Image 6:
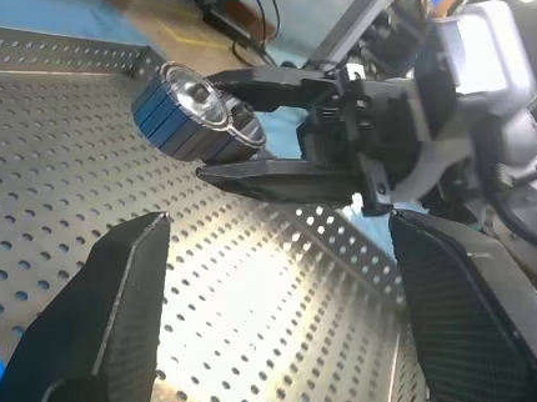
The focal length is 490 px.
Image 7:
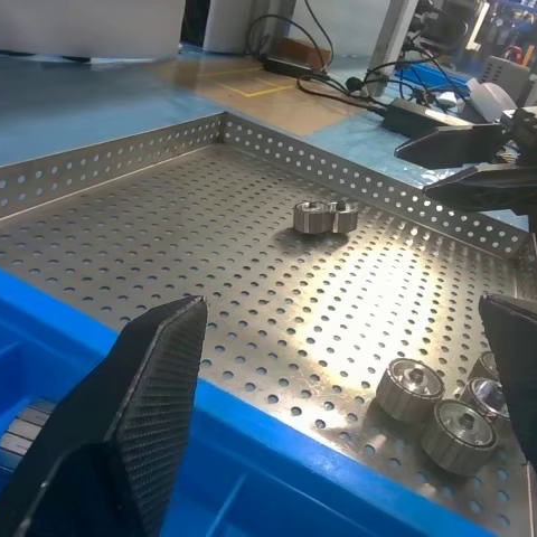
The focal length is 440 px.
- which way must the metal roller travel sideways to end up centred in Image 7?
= left
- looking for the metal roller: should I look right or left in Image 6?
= left
